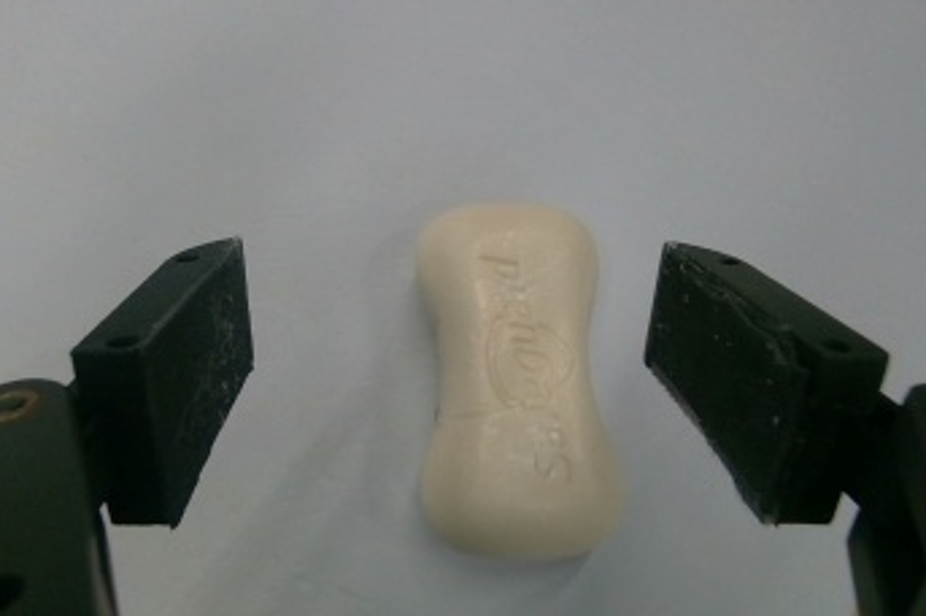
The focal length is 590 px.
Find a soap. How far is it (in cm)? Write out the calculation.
Location: (522, 484)
Endpoints: (515, 203), (523, 557)
Span in the image = √((523 − 515)² + (557 − 203)²) = 354 px
Physical span ≈ 8.9 cm
Depth = focal length × physical span ÷ span in the image = 590 × 8.9 ÷ 354 = 14.8 cm
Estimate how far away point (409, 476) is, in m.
0.166
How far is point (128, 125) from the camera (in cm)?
19.3
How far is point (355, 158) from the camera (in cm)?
19.2
